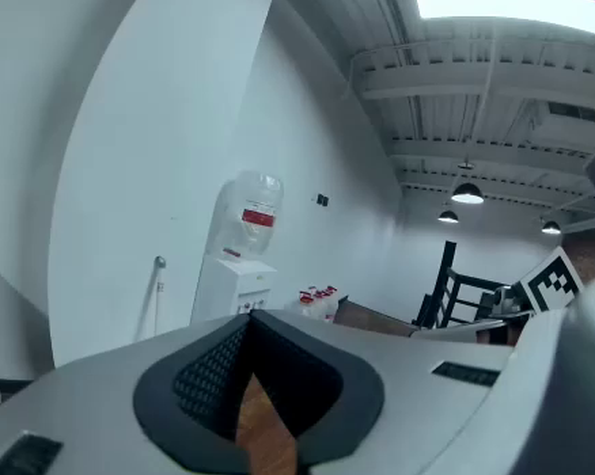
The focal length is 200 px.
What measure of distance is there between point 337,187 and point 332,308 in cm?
131.0

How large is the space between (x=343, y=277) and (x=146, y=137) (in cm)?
287.2

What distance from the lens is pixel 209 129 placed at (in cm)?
62.2

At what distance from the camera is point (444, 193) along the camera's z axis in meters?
5.515

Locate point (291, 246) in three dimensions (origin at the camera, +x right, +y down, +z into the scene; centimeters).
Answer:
(-4.9, 7.4, 171.5)

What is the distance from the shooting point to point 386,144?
391.2 cm

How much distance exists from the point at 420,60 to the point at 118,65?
113.26 inches

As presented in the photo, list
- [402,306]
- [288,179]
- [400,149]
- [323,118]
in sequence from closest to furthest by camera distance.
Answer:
[288,179] → [323,118] → [400,149] → [402,306]

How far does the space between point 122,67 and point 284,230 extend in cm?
138.4

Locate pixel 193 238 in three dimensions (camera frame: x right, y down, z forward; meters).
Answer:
(-0.375, 0.009, 0.684)

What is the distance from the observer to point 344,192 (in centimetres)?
241.3

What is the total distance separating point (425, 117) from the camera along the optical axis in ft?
9.870

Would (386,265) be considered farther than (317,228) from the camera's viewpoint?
Yes

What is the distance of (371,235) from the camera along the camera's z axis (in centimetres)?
387.3

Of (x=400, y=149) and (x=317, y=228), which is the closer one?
(x=317, y=228)

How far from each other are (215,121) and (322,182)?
4.667 ft

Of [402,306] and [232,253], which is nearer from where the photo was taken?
[232,253]

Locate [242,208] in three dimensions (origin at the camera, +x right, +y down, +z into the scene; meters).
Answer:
(-0.261, -0.138, 0.944)

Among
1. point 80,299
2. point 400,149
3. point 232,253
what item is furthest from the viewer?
point 400,149

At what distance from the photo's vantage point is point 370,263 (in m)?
4.243

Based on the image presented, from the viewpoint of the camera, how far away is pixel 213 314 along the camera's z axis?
3.116ft

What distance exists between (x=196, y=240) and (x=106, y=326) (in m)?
0.435

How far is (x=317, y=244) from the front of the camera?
209.9 cm
